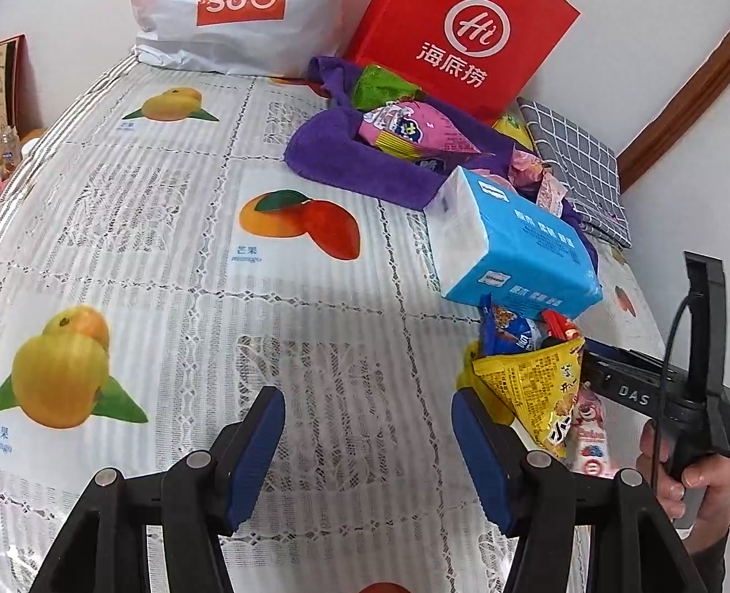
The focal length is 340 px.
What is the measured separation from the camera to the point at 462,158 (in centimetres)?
26.5

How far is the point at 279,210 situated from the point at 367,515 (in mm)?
183

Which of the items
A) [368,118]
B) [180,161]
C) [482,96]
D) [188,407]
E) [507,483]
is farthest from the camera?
[482,96]

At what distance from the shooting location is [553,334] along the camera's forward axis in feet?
0.76

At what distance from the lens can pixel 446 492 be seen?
153 mm

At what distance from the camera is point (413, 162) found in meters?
0.27

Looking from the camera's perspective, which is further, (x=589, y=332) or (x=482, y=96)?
(x=482, y=96)

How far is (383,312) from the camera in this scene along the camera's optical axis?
20.3cm

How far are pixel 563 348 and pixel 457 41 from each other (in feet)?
1.20

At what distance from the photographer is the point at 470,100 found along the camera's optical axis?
1.264 feet

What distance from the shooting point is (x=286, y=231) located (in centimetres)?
20.3

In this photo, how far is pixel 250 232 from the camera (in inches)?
7.54

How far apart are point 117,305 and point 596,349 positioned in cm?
34.5

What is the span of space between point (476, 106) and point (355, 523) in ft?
1.57

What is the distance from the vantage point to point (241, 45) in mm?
260

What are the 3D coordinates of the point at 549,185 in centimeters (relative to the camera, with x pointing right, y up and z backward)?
(22.1, 13.5, -34.7)

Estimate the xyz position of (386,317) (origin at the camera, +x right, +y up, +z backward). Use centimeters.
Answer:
(1.3, -1.3, -20.2)

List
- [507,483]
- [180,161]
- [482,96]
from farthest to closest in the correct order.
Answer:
[482,96], [180,161], [507,483]

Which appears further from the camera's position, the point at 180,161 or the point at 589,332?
the point at 589,332

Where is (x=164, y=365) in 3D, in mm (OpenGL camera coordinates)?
(-92, -31, -133)

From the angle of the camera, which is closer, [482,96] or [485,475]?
[485,475]

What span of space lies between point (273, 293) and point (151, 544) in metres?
0.14

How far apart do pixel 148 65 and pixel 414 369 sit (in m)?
0.41
